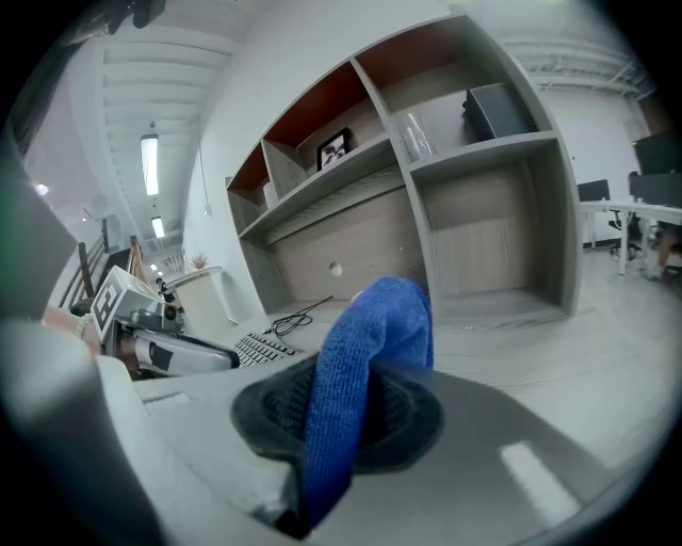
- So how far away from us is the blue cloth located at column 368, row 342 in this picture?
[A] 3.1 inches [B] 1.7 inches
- A
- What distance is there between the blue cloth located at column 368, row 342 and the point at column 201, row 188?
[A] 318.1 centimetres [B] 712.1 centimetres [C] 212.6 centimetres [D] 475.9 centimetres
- C
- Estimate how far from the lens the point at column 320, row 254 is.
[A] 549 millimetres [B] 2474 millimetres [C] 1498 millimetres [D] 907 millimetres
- A
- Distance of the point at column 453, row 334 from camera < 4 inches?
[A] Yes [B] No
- B
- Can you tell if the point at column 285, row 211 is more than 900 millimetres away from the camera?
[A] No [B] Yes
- A
